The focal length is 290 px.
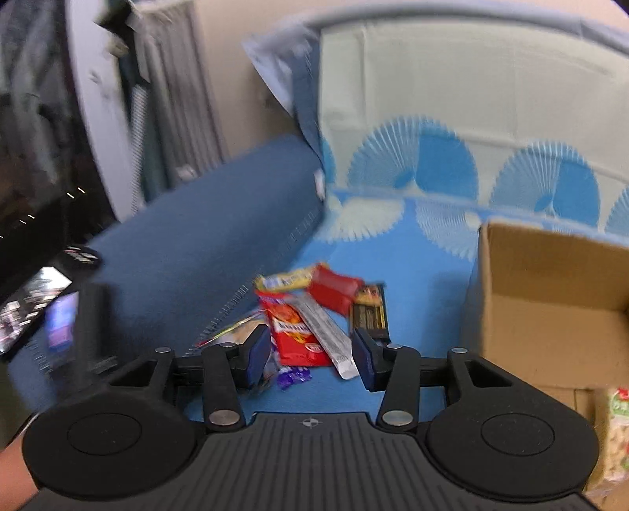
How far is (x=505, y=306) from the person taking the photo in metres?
0.31

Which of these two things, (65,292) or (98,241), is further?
(98,241)

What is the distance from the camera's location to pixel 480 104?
0.44 metres

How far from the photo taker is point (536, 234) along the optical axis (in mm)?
261

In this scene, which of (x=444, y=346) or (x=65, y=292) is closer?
(x=65, y=292)

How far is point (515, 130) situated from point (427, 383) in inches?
22.67

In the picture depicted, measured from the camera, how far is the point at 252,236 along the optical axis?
415 mm

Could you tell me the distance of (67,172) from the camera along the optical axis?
89.8 centimetres

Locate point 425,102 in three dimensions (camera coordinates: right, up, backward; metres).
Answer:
(0.225, 0.316, -0.485)

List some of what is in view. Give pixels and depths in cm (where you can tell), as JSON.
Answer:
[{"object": "lit screen", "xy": [59, 315]}, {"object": "purple candy", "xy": [293, 375], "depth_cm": 30.3}, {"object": "green-and-white snack bag", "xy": [613, 432]}, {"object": "open cardboard box", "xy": [550, 307], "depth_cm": 28.8}]

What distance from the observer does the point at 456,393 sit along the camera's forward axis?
66 mm

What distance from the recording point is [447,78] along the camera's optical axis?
0.45m

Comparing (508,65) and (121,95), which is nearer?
(508,65)

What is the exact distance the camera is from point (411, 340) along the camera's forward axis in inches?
13.14

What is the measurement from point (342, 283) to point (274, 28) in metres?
0.71

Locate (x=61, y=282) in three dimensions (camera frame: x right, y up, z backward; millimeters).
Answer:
(-249, -19, -214)

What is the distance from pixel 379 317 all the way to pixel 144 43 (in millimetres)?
815

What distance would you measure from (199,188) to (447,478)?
0.44 m
